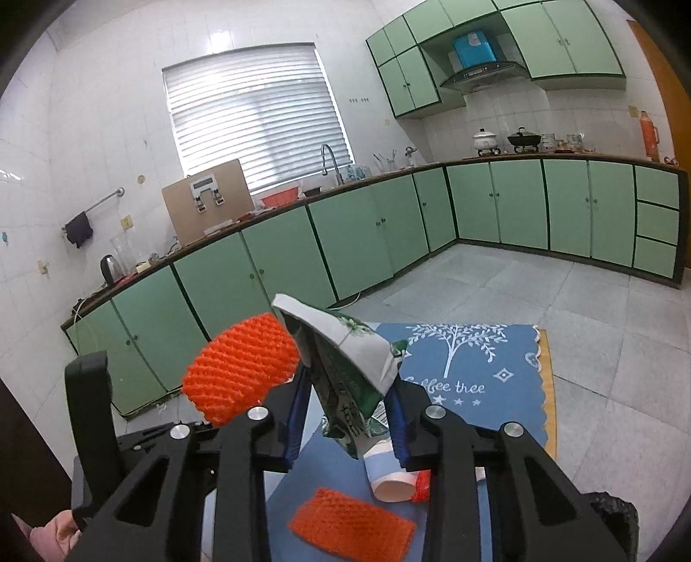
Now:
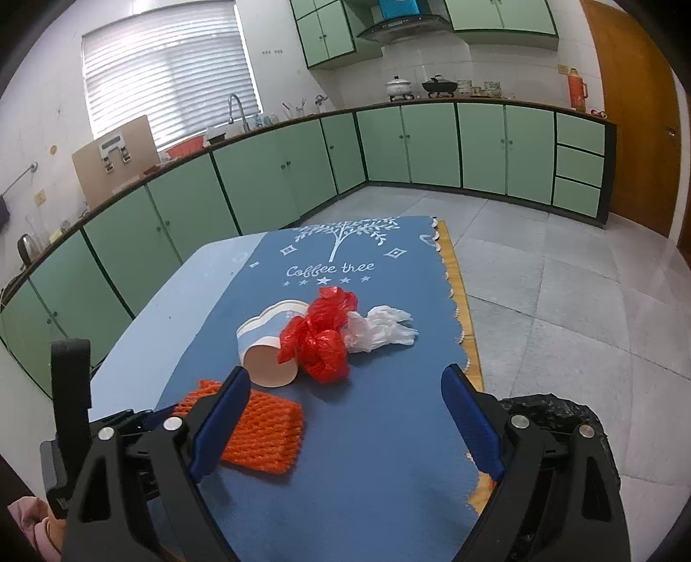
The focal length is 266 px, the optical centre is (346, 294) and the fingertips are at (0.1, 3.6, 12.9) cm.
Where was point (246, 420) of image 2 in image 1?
[365, 528]
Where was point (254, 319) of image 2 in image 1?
[381, 443]
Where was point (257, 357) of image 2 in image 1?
[390, 489]
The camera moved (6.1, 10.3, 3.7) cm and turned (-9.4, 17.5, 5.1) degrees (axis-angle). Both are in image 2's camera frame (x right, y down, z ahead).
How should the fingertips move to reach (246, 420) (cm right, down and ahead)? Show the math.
Same point in image 1: (365, 528)
Lens distortion: too large to triangulate
Depth by eye ≈ 17.5 cm
Right of the camera ≈ -7.5 cm
Down from the camera ≈ 9.5 cm
Offset = (right, down, depth) − fingertips = (-7.5, 9.5, 17.5) − (0.1, 3.6, 12.9) = (-7.6, 5.9, 4.6) cm
Between the fingers? no
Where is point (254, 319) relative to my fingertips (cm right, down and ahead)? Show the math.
Same point in image 1: (381, 443)
Lens distortion: too large to triangulate
Depth by eye ≈ 26.1 cm
Right of the camera ≈ -9.4 cm
Down from the camera ≈ 2.5 cm
Offset = (right, down, depth) − fingertips = (-9.4, 2.5, 26.1) − (0.1, 3.6, 12.9) = (-9.5, -1.1, 13.2) cm
Between the fingers? no
